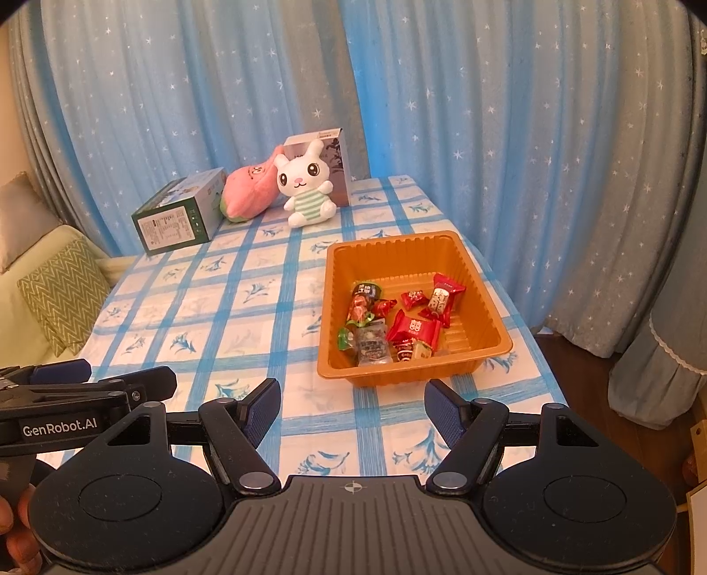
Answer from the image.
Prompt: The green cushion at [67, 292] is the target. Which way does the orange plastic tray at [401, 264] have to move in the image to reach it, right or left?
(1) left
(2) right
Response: (1) left

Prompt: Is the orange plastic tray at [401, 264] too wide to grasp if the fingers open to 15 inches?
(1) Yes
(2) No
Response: (2) No

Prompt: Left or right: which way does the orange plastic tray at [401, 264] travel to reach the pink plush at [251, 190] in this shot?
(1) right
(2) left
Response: (2) left

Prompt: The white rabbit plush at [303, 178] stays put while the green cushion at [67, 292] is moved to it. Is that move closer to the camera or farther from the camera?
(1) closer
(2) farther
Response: (1) closer

